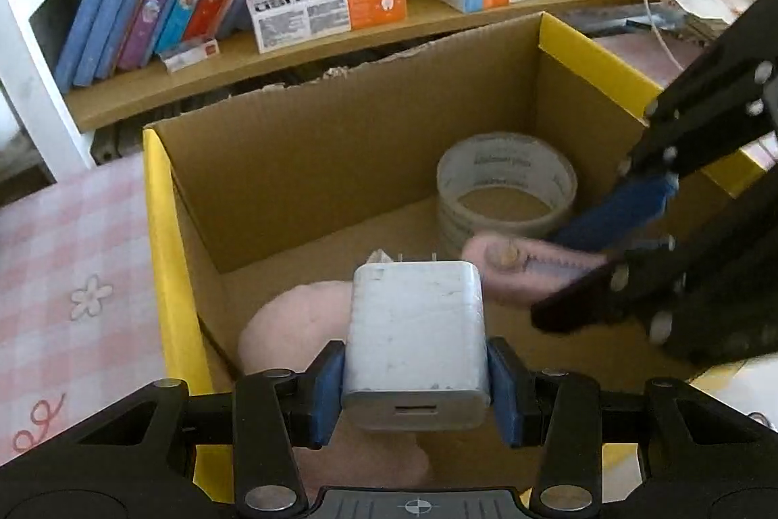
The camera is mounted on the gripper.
The open cardboard box or the pink knife: which one is farther away from the camera?
Answer:
open cardboard box
Given the pink plush toy and the pink checked tablecloth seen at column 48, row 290, return the one closer to the camera.
Answer:
pink plush toy
Before I do anything, I need to know how wide the white charger plug is. I need it in mm. Roughly is fine. Just the number.
Answer:
39
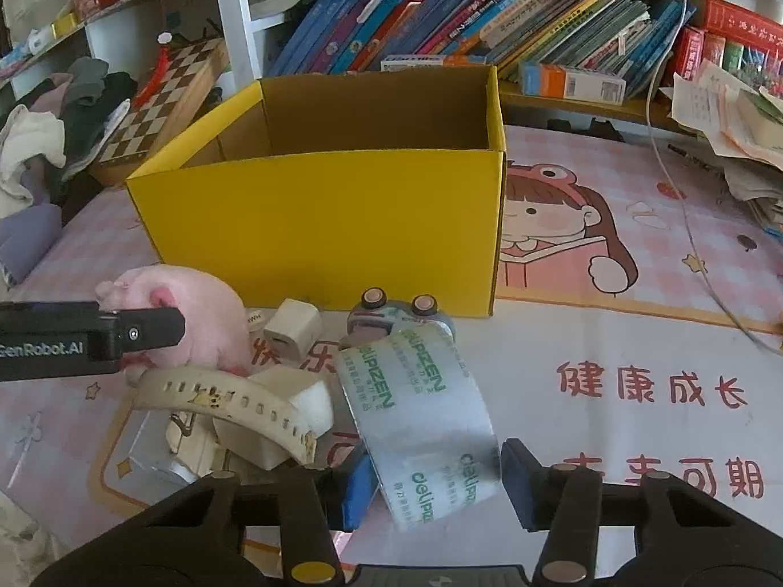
The cream watch strap or the small grey toy car: which one is farther away from the camera?
Answer:
small grey toy car
Before I do anything, I need to know how wide the white charger cube is. I need it in mm. Roughly is fine. Just the number.
Answer:
32
